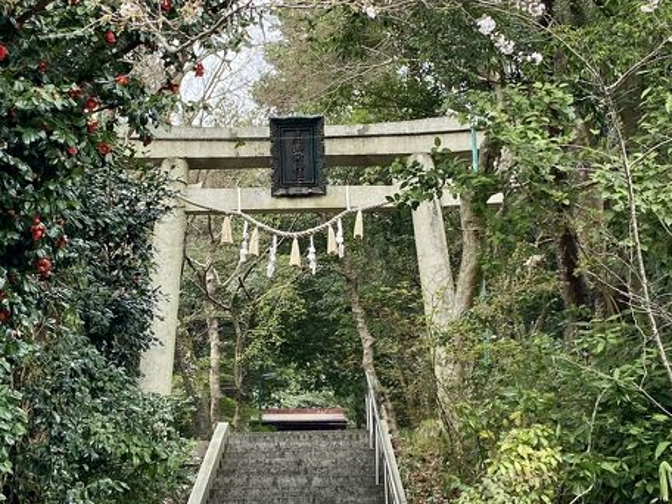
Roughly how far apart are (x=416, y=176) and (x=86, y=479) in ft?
9.03

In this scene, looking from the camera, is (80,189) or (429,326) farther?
(429,326)

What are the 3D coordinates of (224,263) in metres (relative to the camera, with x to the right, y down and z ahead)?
(-1.83, 0.18, 15.01)

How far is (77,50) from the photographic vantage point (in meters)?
4.45

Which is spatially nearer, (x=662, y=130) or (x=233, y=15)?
(x=233, y=15)

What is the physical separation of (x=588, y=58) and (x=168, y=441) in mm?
3736

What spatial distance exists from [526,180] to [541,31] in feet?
5.60

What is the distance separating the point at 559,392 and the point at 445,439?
1478mm

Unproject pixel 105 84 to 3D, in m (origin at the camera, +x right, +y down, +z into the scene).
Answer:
(-1.13, -0.82, 4.46)

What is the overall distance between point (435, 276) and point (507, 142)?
526 cm

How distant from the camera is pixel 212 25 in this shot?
4.33 m

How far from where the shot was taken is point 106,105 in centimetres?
459

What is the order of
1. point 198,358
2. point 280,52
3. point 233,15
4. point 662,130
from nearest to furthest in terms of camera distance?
point 233,15
point 662,130
point 280,52
point 198,358

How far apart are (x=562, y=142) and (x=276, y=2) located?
1.91 meters

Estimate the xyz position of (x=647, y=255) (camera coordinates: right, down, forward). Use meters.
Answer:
(1.78, 0.02, 5.29)

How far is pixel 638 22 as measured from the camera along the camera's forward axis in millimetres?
5797

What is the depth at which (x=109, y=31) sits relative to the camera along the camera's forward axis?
13.9 ft

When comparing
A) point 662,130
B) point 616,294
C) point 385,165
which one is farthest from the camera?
point 385,165

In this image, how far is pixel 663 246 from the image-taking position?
16.6ft

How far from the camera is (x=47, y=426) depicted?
16.5 feet

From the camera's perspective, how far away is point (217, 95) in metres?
14.1

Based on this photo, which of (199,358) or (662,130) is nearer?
(662,130)

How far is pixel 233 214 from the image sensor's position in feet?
33.9
